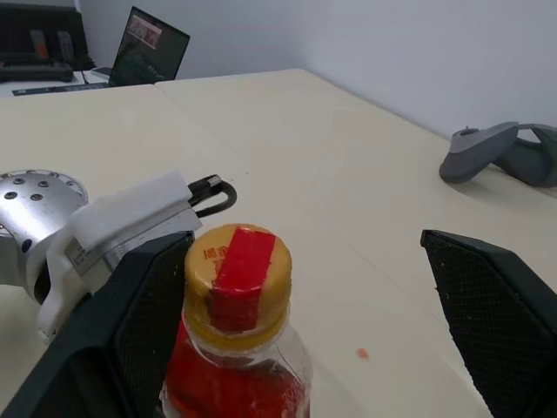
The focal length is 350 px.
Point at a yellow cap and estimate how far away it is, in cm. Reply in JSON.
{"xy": [238, 265], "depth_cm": 8.8}
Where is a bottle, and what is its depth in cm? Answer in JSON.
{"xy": [238, 365], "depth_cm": 9.5}
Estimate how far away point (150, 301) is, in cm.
7.0
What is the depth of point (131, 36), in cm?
86.6
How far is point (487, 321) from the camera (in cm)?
7.2
